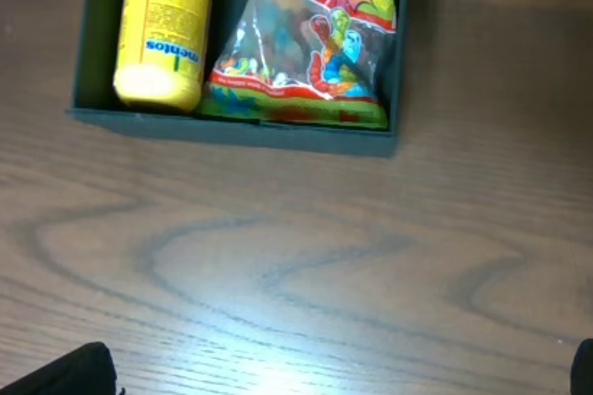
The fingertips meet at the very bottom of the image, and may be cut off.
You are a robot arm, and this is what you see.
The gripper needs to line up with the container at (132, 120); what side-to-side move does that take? left 130 mm
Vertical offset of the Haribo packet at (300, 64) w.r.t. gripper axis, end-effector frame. up 27 mm
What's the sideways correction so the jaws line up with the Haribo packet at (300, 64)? left 25 mm
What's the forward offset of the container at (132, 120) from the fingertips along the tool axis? 219 mm
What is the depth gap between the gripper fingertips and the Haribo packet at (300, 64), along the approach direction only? 252 mm
